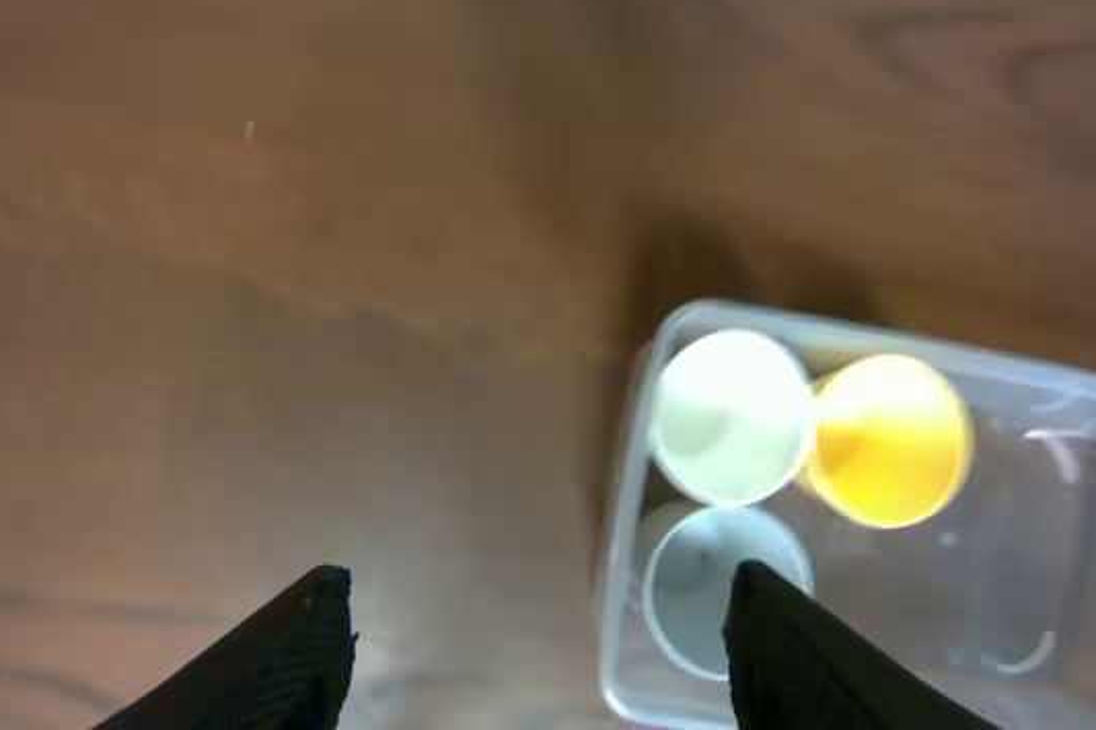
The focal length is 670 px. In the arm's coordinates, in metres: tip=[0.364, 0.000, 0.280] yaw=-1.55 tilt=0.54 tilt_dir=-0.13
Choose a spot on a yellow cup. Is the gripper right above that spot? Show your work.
Yellow cup: at (883, 471)
Spot straight below the gripper: (476, 457)
Error right in the image ~ 0.204 m
Error up in the image ~ -0.003 m
Image right, in the arm's axes = (cos(yaw), sin(yaw)) = (cos(-1.55), sin(-1.55)) = (0.021, -1.000)
Image up, in the arm's axes = (-sin(yaw), cos(yaw)) = (1.000, 0.021)
Move = error right * image right + error up * image up = 0.204 * (0.021, -1.000) + (-0.003) * (1.000, 0.021) = (0.001, -0.204) m
New position = tip + move = (0.364, 0.000) + (0.001, -0.204) = (0.365, -0.204) m
Length of the move = sqrt(0.001**2 + (-0.204)**2) = 0.204 m
Lined up (within 0.02 m)? 0.204 >= 0.02, so no
